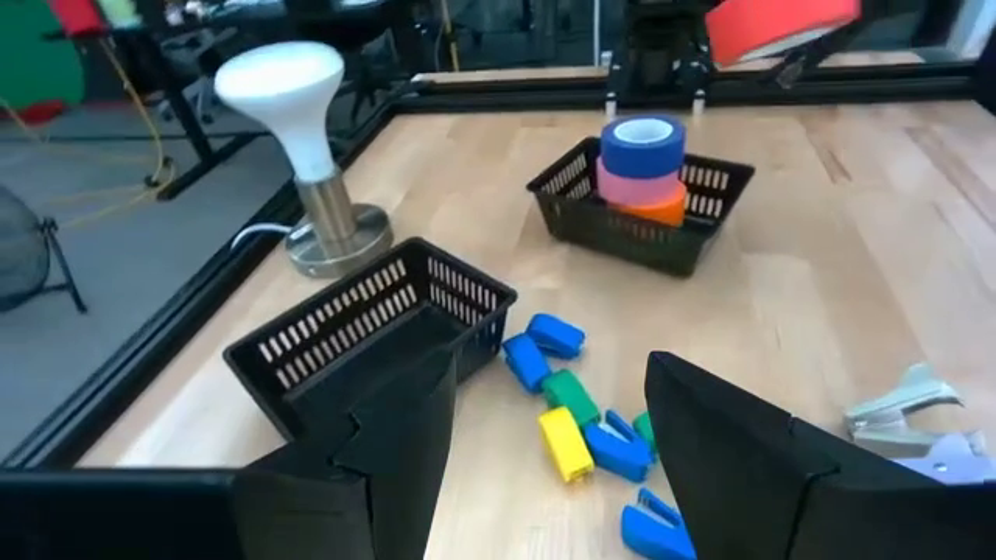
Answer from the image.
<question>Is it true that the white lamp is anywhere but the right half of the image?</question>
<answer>yes</answer>
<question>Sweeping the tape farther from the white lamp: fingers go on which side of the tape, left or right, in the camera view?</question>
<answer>left</answer>
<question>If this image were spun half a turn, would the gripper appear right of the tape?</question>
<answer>yes</answer>
